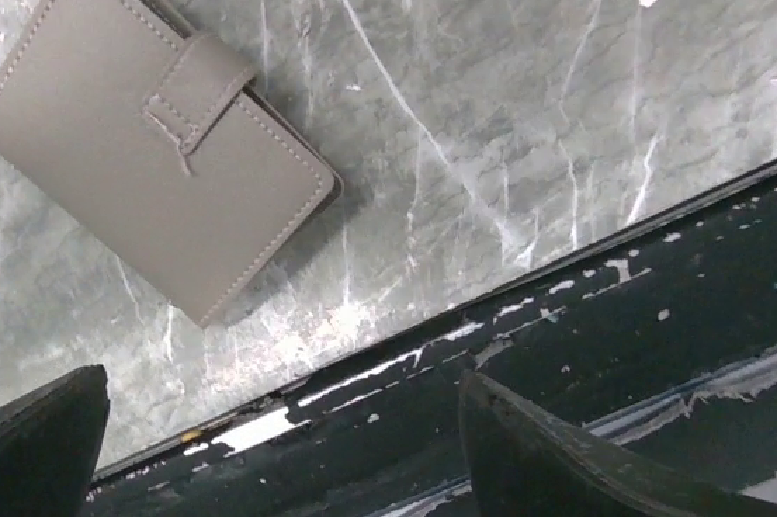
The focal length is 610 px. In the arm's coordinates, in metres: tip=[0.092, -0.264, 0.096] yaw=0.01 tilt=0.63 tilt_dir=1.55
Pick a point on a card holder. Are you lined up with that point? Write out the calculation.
Card holder: pixel (122, 115)
Spot straight below the gripper: (285, 298)
Offset right in the image ~ -0.052 m
Offset up in the image ~ 0.066 m
Image right, in the arm's axes = (cos(yaw), sin(yaw)) = (cos(0.01), sin(0.01)) = (1.000, 0.010)
Image up, in the arm's axes = (-sin(yaw), cos(yaw)) = (-0.010, 1.000)
Move = offset right * image right + offset up * image up = -0.052 * (1.000, 0.010) + 0.066 * (-0.010, 1.000) = (-0.053, 0.065) m
New position = tip + move = (0.092, -0.264) + (-0.053, 0.065) = (0.039, -0.199) m
Length of the move = sqrt((-0.053)**2 + 0.065**2) = 0.084 m
Lined up (within 0.02 m)? 0.084 >= 0.02, so no
